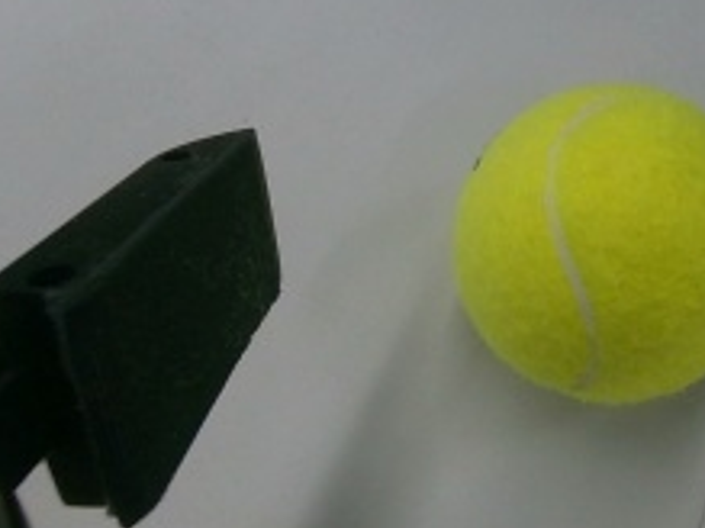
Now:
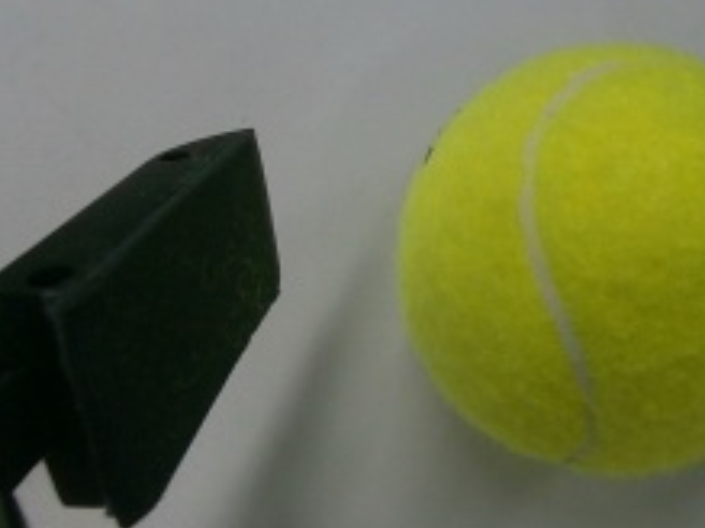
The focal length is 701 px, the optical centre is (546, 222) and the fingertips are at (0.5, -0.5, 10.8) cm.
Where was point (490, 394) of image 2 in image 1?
[522, 329]
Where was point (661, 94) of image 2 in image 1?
[644, 120]
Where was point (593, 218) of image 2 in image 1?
[595, 204]
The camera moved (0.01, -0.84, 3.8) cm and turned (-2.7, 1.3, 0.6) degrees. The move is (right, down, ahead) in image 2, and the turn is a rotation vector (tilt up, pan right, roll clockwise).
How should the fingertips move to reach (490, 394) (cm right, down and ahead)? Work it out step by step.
Match in image 1: (522, 329)
Lens distortion: small
Without the rotation = (522, 329) rotated by (2.7, -1.3, -0.6) degrees = (507, 296)
Parallax in y = 296 - 394 = -98 px
Pixels from centre = 296 - 222 = 74 px
Depth = (focal length * move down - pixels from centre * move ahead) / parallax = (701 * (-0.84) - 74 * 3.8) / (-98) = (-588.84 - 281.2) / (-98) = -870.04 / (-98) = 8.9 cm
Right of the camera = (x - centre x) * depth / focal length = (490 - 546) * 8.9 / 701 = -0.7 cm
Down from the camera = (y - centre y) * depth / focal length = (394 - 222) * 8.9 / 701 = 2.2 cm
Offset = (right, down, depth) - fingertips = (-0.7, 2.2, 8.9) - (0.5, -0.5, 10.8) = (-1.2, 2.7, -1.9) cm
Would the fingertips close on that exact spot? no
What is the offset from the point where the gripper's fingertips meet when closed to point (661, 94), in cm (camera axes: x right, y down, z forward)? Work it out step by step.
Match in image 1: (644, 120)
Lens distortion: small
Without the rotation = (644, 120) rotated by (2.7, -1.3, -0.6) degrees = (627, 85)
Parallax in x = 627 - 661 = -34 px
Pixels from centre = 627 - 546 = 81 px
Depth = (focal length * move right - pixels from centre * move ahead) / parallax = (701 * 0.01 - 81 * 3.8) / (-34) = (7.01 - 307.8) / (-34) = -300.79 / (-34) = 8.8 cm
Right of the camera = (x - centre x) * depth / focal length = (661 - 546) * 8.8 / 701 = 1.4 cm
Down from the camera = (y - centre y) * depth / focal length = (94 - 222) * 8.8 / 701 = -1.6 cm
Offset = (right, down, depth) - fingertips = (1.4, -1.6, 8.8) - (0.5, -0.5, 10.8) = (0.9, -1.1, -2.0) cm
Would the fingertips close on that exact spot? maybe
